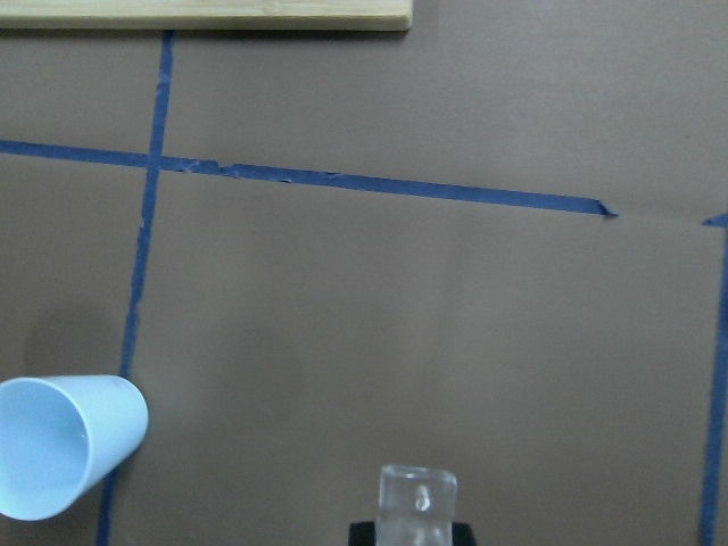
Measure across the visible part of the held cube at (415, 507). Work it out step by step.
Actual size ≈ 2.3 cm
Edges: (378, 504), (454, 511)
Apparent size = sqrt((454 - 378)^2 + (511 - 504)^2) = 76 px
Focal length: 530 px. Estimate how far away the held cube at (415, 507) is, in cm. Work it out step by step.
Depth = focal length * actual size / apparent size = 530 * 2.3 / 76 = 16.0 cm
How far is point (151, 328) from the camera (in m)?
0.370
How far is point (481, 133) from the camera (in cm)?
35.5
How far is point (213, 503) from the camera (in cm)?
35.9
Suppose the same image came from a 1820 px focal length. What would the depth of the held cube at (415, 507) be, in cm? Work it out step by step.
Depth = focal length * actual size / apparent size = 1820 * 2.3 / 76 = 55.1 cm
